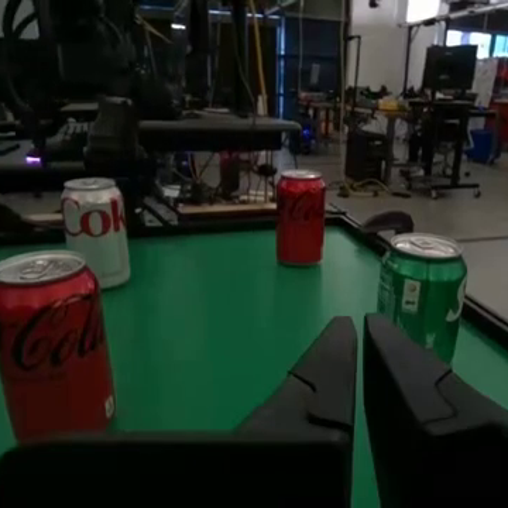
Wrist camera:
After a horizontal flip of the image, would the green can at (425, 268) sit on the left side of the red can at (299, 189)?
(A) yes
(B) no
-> (A) yes
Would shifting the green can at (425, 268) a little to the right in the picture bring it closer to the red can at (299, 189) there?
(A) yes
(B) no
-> (B) no
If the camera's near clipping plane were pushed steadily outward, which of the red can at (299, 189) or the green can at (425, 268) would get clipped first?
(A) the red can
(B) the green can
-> (B) the green can
